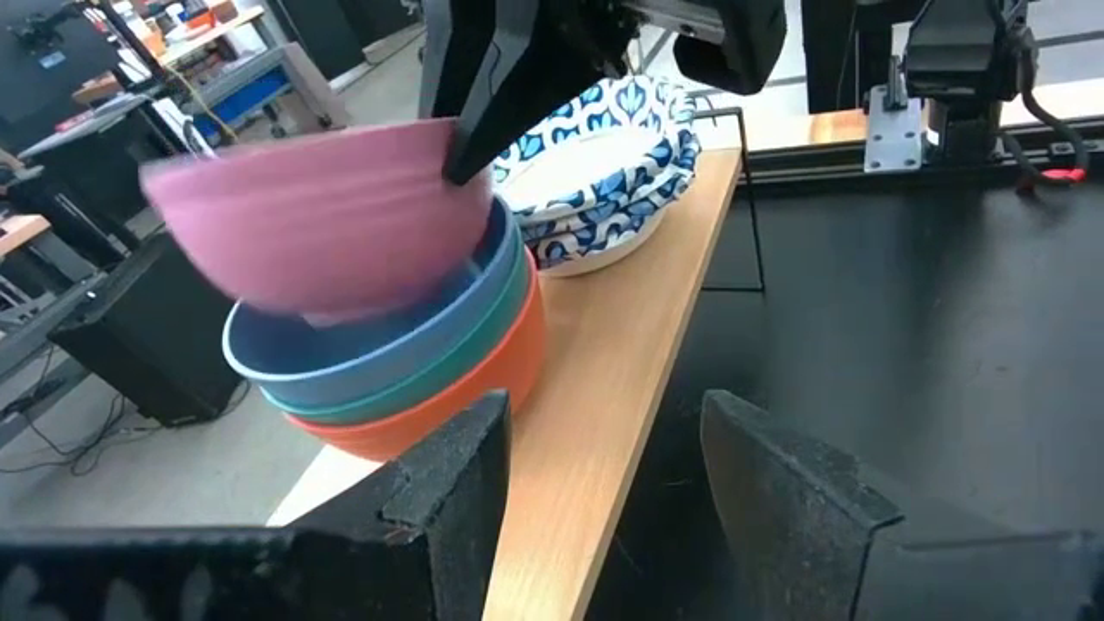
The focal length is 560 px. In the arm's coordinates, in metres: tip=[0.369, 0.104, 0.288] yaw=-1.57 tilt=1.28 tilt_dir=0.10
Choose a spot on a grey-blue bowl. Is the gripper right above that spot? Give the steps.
Grey-blue bowl: pixel (373, 373)
Going straight down, the gripper lands: below the image
Gap right in the image: about -0.097 m
Gap up in the image: about 0.081 m
Image right, in the arm's axes = (cos(yaw), sin(yaw)) = (cos(-1.57), sin(-1.57)) = (0.001, -1.000)
Image up, in the arm's axes = (-sin(yaw), cos(yaw)) = (1.000, 0.001)
Move = gap right * image right + gap up * image up = -0.097 * (0.001, -1.000) + 0.081 * (1.000, 0.001) = (0.081, 0.097) m
Goal = tip + move = (0.369, 0.104) + (0.081, 0.097) = (0.450, 0.201) m
Distance to move = sqrt(0.081^2 + 0.097^2) = 0.126 m
Lined up (within 0.02 m)? 0.126 >= 0.02, so no
